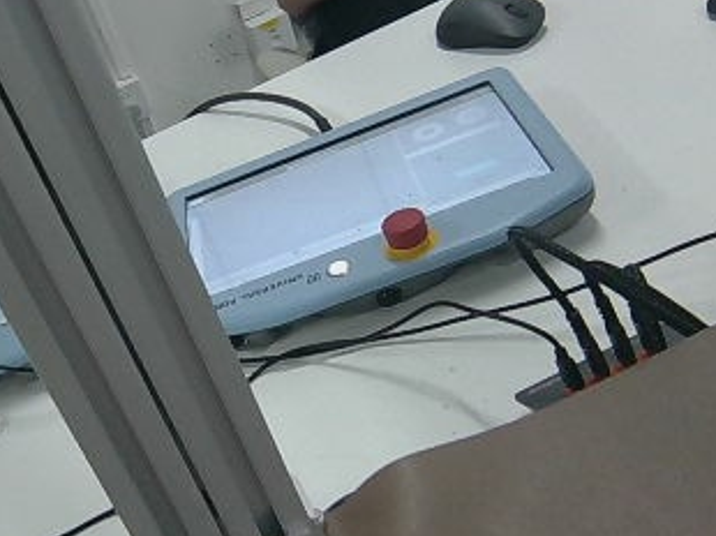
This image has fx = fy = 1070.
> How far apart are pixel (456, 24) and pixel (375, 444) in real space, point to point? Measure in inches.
20.5 inches.
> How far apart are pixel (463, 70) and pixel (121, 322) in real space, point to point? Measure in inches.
27.2 inches.
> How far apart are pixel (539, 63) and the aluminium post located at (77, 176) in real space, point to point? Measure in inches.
27.4 inches.
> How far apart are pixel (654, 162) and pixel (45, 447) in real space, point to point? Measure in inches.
18.3 inches.
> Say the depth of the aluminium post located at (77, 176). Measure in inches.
12.4 inches.
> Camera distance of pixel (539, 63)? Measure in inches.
37.5 inches.
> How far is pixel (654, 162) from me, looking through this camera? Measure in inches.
30.7 inches.
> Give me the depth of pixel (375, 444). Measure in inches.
24.7 inches.
